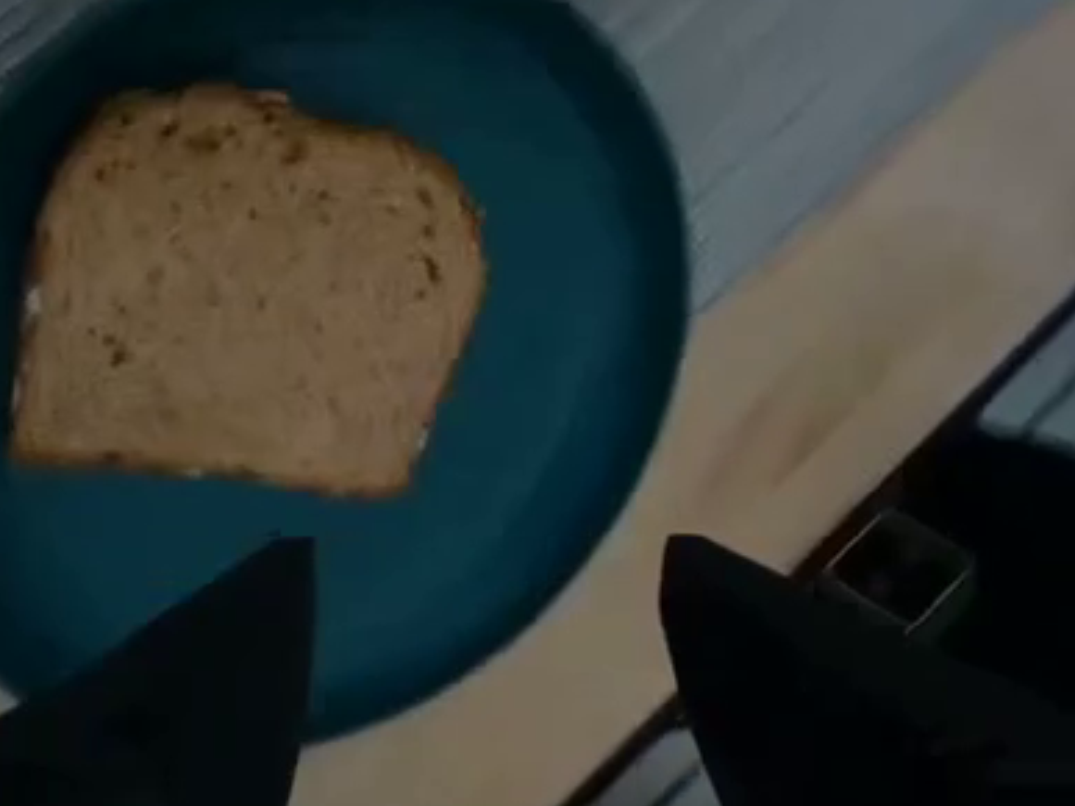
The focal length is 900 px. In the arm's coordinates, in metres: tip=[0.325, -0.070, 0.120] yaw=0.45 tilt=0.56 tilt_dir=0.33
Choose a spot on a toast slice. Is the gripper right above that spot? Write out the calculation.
Toast slice: pixel (256, 279)
Going straight down, the gripper lands at: (183, 326)
Error right in the image ≈ 0.017 m
Error up in the image ≈ 0.008 m
Image right, in the arm's axes = (cos(yaw), sin(yaw)) = (cos(0.45), sin(0.45)) = (0.900, 0.435)
Image up, in the arm's axes = (-sin(yaw), cos(yaw)) = (-0.435, 0.900)
Move = error right * image right + error up * image up = 0.017 * (0.900, 0.435) + 0.008 * (-0.435, 0.900) = (0.012, 0.015) m
Goal = tip + move = (0.325, -0.070) + (0.012, 0.015) = (0.337, -0.055) m
Length of the move = sqrt(0.012^2 + 0.015^2) = 0.019 m
Lined up (within 0.02 m)? 0.019 < 0.02, so yes
